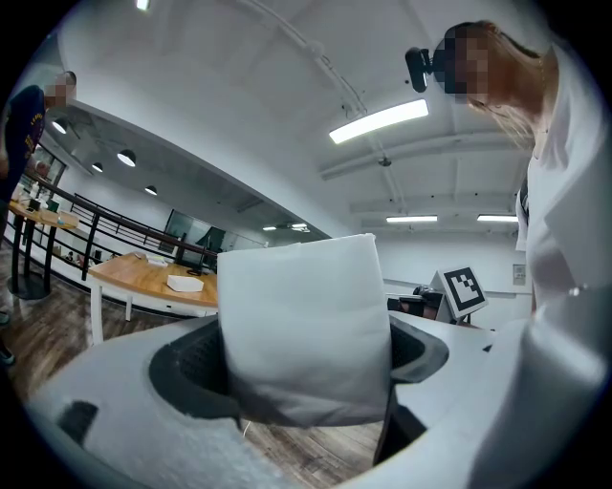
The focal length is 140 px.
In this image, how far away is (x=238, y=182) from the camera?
2.063 m

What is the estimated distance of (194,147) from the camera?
1483mm

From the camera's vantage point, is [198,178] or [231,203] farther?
[231,203]

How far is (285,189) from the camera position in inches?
104.91

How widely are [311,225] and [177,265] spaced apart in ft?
8.370

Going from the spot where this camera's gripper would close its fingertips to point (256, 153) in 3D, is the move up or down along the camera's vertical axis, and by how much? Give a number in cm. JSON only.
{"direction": "up", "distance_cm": 163.4}

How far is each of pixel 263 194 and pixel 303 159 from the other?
4.594 feet

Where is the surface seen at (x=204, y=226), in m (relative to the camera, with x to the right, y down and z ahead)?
(-5.313, -0.914, 6.685)

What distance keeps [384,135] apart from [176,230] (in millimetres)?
8726

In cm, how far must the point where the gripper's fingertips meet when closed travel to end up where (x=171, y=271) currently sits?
140.1

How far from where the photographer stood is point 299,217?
9.543 ft

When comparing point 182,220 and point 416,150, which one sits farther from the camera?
point 182,220

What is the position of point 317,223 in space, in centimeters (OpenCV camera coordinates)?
(29.3, -49.2, 331.7)

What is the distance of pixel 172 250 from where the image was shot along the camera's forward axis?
4.315 m

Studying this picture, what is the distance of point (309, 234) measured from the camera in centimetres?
664.3

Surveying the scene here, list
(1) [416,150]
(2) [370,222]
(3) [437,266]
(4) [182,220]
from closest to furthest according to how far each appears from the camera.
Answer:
(1) [416,150] < (3) [437,266] < (2) [370,222] < (4) [182,220]

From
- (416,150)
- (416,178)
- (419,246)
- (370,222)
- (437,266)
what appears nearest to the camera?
(416,150)

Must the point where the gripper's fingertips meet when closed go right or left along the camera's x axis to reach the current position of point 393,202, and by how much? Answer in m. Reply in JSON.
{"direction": "right", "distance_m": 2.409}

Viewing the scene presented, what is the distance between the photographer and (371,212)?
3.981 meters

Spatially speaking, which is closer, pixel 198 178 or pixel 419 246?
pixel 419 246

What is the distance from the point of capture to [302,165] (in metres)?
2.942

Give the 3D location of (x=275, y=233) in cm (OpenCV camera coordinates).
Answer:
(-157.5, -57.1, 763.2)

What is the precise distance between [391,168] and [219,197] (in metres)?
7.109

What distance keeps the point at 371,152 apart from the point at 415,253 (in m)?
3.350

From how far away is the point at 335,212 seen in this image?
12.629ft

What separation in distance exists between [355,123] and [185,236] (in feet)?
26.841

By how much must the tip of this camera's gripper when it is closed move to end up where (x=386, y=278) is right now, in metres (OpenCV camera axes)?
(2.671, 1.078, 4.216)
